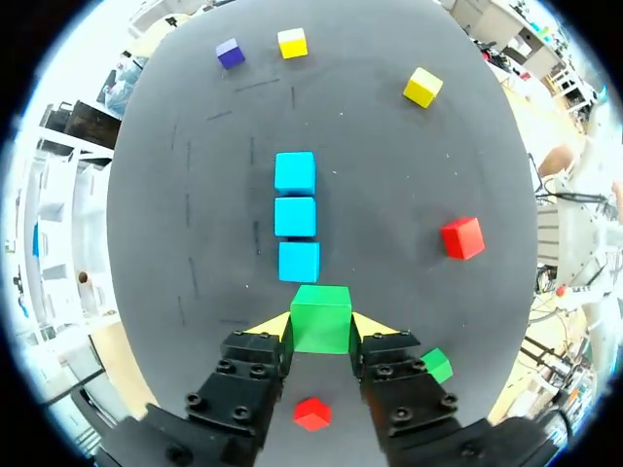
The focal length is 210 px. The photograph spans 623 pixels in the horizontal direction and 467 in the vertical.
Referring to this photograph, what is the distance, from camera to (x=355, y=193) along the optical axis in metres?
0.18

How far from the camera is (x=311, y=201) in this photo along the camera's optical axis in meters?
0.16

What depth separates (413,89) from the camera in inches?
6.27

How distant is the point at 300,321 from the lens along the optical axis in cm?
9.8

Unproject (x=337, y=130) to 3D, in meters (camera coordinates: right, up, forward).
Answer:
(0.016, 0.105, 0.182)

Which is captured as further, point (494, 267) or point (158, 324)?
point (158, 324)

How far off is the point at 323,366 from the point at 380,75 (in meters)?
0.33

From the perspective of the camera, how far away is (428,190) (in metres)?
0.18

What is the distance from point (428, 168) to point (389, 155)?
1.70 inches

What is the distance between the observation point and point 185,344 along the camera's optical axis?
19.5 cm

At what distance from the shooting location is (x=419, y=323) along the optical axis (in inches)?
7.14

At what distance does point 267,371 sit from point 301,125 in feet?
0.66

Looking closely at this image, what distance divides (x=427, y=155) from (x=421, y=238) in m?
0.09

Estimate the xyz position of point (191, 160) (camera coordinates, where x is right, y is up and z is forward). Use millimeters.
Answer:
(-149, 90, 189)

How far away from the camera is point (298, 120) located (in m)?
0.18

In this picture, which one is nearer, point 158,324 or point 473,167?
point 473,167

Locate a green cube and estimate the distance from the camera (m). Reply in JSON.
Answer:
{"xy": [321, 317], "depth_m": 0.097}
